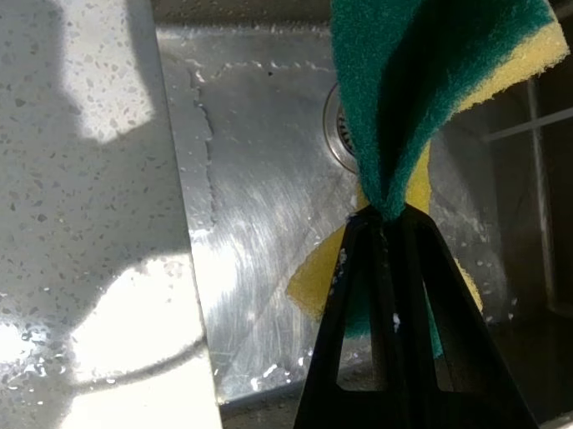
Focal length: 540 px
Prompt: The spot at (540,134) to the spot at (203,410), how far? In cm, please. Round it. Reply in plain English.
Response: The distance separating the spot at (540,134) and the spot at (203,410) is roughly 55 cm.

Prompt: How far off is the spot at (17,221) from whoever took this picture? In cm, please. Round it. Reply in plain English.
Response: Looking through the camera, the spot at (17,221) is about 29 cm away.

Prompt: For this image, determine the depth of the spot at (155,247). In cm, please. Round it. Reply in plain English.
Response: The spot at (155,247) sits 31 cm from the camera.

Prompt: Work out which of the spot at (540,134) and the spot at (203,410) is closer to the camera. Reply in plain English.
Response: Of the spot at (540,134) and the spot at (203,410), the camera is closer to the spot at (203,410).

